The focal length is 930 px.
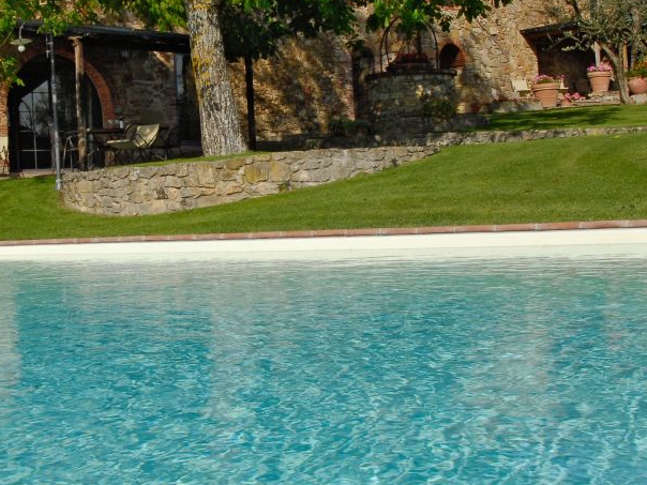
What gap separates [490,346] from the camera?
22.8 ft

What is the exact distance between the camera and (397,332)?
7.53m

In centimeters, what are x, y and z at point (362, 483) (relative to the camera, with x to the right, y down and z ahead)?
(17, 110, 441)

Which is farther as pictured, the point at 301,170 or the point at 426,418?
the point at 301,170

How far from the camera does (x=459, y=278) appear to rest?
9835 millimetres

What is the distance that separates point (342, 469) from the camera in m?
4.58

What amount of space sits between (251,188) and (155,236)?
3.80 meters

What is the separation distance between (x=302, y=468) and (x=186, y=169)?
13.4m

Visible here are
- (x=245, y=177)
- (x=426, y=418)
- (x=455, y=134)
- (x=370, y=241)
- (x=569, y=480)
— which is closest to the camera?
(x=569, y=480)

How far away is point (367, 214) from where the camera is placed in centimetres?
1481

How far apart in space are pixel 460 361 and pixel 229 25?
689 inches

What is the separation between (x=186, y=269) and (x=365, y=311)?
3796 mm

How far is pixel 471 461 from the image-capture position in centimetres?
463

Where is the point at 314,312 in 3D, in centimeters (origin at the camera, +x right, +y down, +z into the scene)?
(-9, 62, 842)

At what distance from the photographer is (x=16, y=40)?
18.0 m

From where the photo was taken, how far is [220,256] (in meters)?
12.6

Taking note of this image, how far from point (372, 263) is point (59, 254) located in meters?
5.06

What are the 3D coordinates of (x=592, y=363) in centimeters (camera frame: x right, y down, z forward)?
(174, 78, 637)

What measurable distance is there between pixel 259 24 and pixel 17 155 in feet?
23.2

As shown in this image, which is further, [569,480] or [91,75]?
[91,75]

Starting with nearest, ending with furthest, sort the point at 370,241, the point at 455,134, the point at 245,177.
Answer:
1. the point at 370,241
2. the point at 245,177
3. the point at 455,134

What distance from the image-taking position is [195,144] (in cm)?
2568
